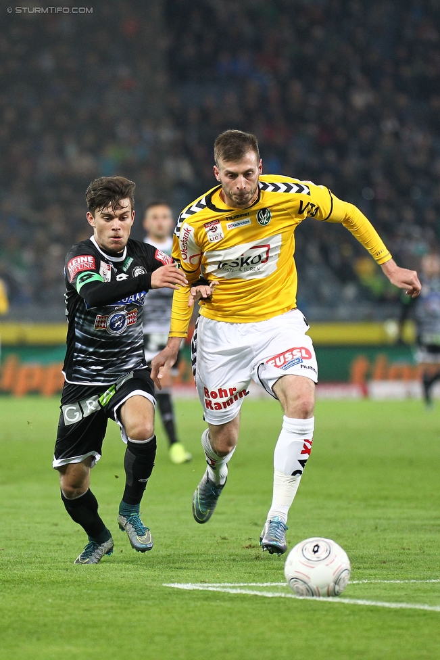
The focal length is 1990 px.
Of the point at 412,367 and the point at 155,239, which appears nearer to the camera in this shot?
the point at 155,239

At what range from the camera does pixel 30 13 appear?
48.4m

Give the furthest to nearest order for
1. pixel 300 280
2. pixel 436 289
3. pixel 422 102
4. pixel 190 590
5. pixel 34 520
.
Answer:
pixel 422 102 → pixel 300 280 → pixel 436 289 → pixel 34 520 → pixel 190 590

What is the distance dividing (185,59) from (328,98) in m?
3.76

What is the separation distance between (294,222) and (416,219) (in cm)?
3563

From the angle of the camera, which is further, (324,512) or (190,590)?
(324,512)

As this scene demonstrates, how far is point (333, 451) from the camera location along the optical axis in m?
23.0

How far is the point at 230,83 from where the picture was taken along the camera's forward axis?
5109cm

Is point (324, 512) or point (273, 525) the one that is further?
point (324, 512)

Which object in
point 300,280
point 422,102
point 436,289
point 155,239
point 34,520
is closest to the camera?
point 34,520

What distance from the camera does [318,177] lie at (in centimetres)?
4822

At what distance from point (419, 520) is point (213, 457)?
5.77 feet

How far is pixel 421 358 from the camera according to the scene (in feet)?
117

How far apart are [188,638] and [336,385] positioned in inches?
1316

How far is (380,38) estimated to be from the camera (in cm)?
5244

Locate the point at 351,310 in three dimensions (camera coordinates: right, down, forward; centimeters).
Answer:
(271, -40, 4087)

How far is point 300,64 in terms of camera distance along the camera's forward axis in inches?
2030

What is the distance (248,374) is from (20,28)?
37770 millimetres

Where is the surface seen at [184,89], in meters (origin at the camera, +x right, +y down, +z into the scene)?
(-0.89, -6.08, 50.34)

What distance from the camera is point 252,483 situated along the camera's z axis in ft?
58.6

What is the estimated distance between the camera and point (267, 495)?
16391 millimetres

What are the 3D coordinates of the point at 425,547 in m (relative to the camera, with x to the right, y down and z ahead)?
(1.16, 1.23, 11.24)

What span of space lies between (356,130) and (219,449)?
1495 inches
